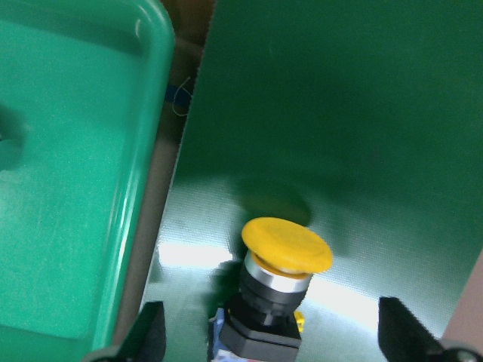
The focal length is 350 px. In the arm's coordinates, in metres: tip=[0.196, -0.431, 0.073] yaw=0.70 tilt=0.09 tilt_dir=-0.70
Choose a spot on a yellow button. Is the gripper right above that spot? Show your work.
Yellow button: pixel (281, 241)
Spot straight below the gripper: (269, 309)
Gap right in the picture ≈ 0.005 m
Gap up in the picture ≈ 0.037 m
Picture right, in the arm's axes = (cos(yaw), sin(yaw)) = (cos(0.70), sin(0.70)) = (0.765, 0.644)
Picture up, in the arm's axes = (-sin(yaw), cos(yaw)) = (-0.644, 0.765)
Move = gap right · picture right + gap up · picture up = 0.005 · (0.765, 0.644) + 0.037 · (-0.644, 0.765) = (-0.020, 0.032) m
New position = tip + move = (0.196, -0.431) + (-0.020, 0.032) = (0.176, -0.399) m
Distance to move = √((-0.020)² + 0.032²) = 0.038 m
Lined up (within 0.02 m)? 0.038 ≥ 0.02, so no
